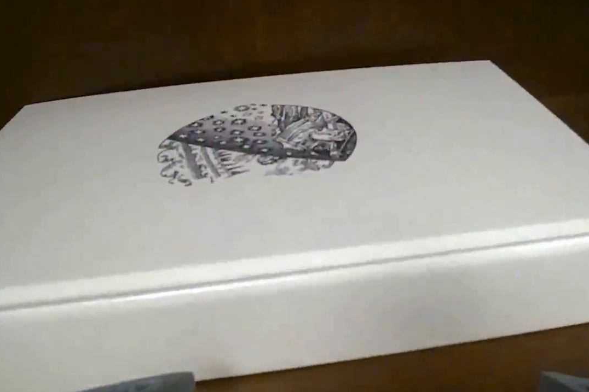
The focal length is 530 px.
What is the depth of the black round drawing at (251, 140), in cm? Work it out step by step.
Real size ≈ 7.3 cm
Edge pixels: (157, 150), (354, 130)
Size in the image = √((354 - 157)² + (150 - 130)²) = 198 px
Distance = focal length · real size / size in the image = 530 · 7.3 / 198 = 19.5 cm
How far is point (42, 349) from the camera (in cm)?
13.1
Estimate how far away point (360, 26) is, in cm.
26.8
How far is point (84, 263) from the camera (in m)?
0.13
